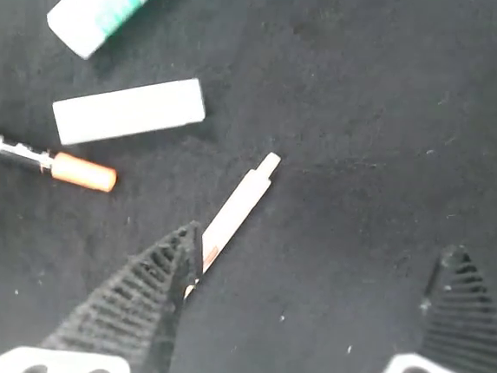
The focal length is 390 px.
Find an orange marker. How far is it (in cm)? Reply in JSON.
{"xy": [64, 166], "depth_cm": 16.9}
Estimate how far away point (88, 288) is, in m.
0.180
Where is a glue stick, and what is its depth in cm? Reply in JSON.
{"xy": [97, 6], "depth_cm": 15.8}
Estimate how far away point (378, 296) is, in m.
0.179
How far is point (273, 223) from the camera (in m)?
0.175
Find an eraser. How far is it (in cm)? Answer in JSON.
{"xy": [174, 103], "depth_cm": 16.5}
